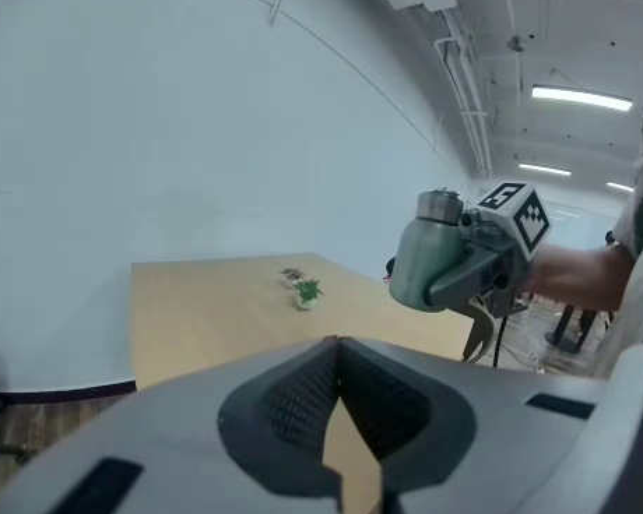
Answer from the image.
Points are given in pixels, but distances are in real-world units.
The estimated distance from point [146, 224] to point [235, 56] is 88.0 cm.
From point [424, 351] to point [214, 252] it is 99.3 cm.
Seen from the camera, point [235, 56] lies further off than point [157, 358] by about 34.1 cm.
Comparing point [424, 351] with point [146, 224], the nearer to the camera is point [424, 351].
The straight-line distance between point [315, 226] and point [157, 358] is 119.0 cm.
The distance from the camera to point [214, 252] is 101.4 cm.
